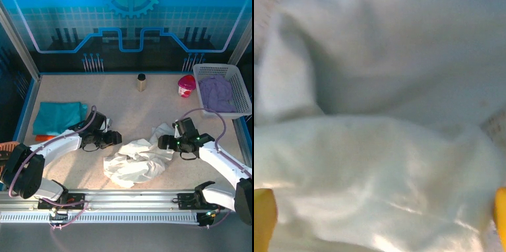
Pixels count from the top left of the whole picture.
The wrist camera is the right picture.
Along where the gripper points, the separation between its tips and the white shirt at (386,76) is 0.075 meters.
